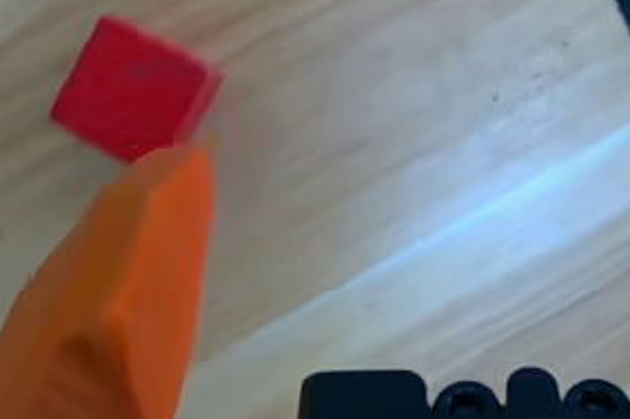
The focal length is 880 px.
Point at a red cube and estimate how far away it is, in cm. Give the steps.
Location: (138, 92)
Opposite edges: (75, 63), (194, 127)
Size in the image = √((194 - 75)² + (127 - 63)²) = 135 px
Physical size ≈ 4.3 cm
Distance = focal length × physical size / size in the image = 880 × 4.3 / 135 = 28.0 cm
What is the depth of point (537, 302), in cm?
34.3
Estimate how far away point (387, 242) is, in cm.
33.6
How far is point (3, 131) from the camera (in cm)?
31.9
